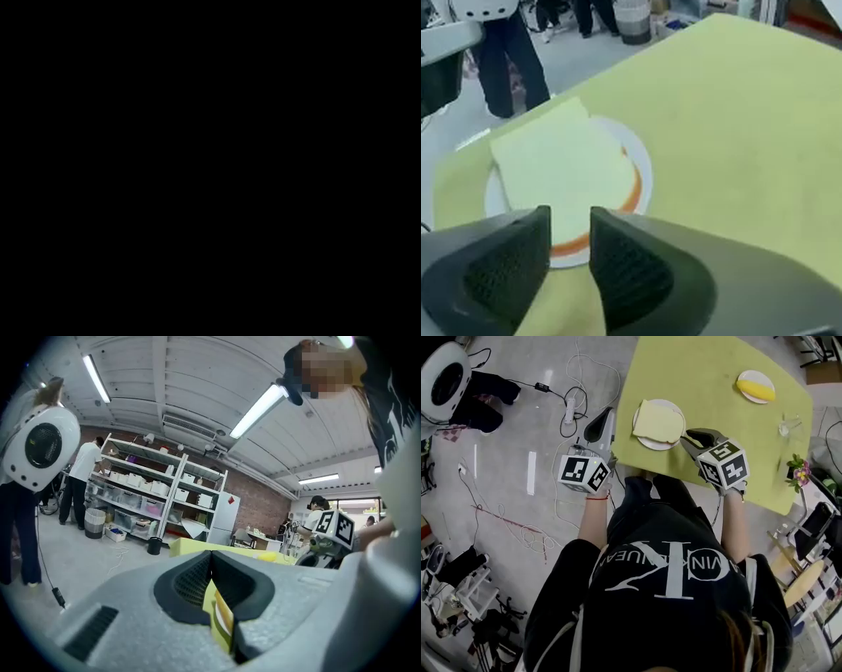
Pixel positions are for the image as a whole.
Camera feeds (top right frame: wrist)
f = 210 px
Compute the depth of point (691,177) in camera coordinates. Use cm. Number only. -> 20.4
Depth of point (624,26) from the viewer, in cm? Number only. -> 179.7
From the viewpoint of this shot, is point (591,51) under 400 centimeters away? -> Yes.
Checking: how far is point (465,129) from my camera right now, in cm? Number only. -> 152.0
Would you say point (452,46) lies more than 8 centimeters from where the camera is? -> Yes.
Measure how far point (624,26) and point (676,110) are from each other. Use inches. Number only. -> 79.2
